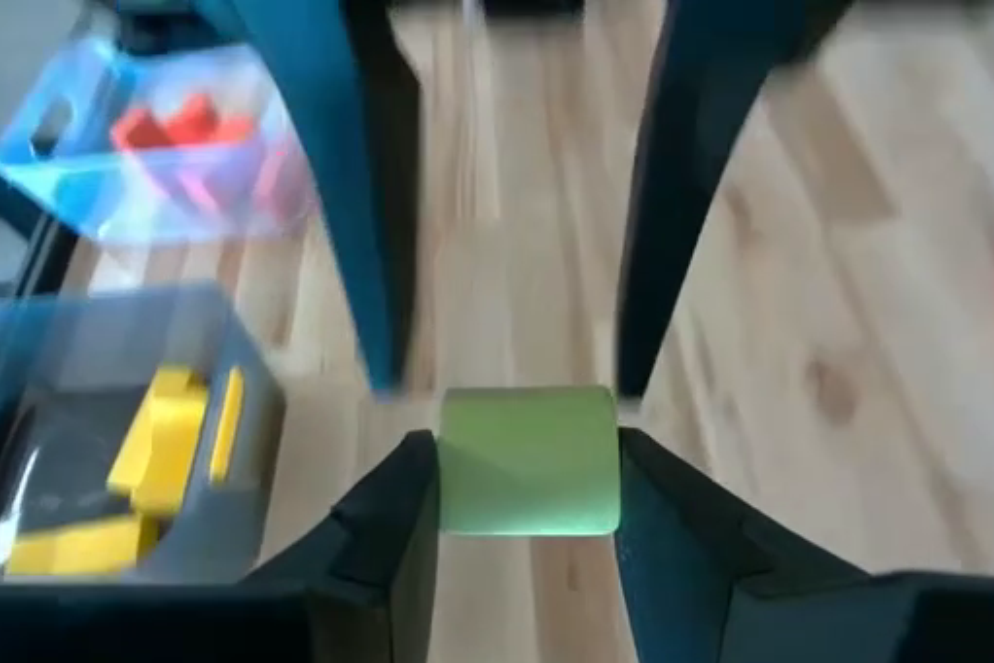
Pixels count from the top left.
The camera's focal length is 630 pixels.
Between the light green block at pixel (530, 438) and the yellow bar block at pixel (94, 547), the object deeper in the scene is the yellow bar block.
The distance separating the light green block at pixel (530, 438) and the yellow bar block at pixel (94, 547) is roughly 30.4 centimeters.
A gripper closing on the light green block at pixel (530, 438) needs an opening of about 2.7 centimeters.
